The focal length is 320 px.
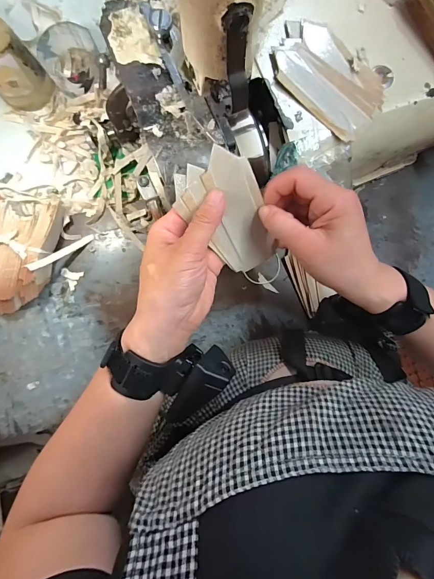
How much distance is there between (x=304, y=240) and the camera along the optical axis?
0.772 ft

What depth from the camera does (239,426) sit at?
209mm

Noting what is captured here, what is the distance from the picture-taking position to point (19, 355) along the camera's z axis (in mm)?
419

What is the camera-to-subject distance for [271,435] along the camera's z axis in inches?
7.62

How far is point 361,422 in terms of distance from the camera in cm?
19.7

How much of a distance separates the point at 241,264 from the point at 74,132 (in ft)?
1.00

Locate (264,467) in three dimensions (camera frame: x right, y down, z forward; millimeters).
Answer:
(27, 96, 181)

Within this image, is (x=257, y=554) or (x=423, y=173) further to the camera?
(x=423, y=173)

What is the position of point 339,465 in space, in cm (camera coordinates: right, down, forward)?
(6.7, 9.5, 17.9)

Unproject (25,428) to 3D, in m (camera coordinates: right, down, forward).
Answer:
(-0.234, 0.169, 0.423)

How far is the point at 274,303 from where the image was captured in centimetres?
43.6

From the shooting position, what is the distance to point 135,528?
183mm

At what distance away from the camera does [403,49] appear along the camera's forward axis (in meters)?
0.29

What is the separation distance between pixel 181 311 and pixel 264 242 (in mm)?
100

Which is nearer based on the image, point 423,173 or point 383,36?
point 383,36

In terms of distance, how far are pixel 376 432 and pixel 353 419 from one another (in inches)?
0.55

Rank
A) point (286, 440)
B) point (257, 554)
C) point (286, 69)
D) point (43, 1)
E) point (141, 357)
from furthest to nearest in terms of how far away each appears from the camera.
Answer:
point (43, 1), point (286, 69), point (141, 357), point (286, 440), point (257, 554)

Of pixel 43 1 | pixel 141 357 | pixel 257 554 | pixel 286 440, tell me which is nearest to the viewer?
pixel 257 554

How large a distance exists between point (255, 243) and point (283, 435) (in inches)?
6.17

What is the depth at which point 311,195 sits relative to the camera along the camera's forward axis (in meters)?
0.24

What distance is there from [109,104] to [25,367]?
330mm

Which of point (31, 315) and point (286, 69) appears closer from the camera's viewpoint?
point (286, 69)

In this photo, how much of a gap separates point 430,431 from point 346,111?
27.1 centimetres
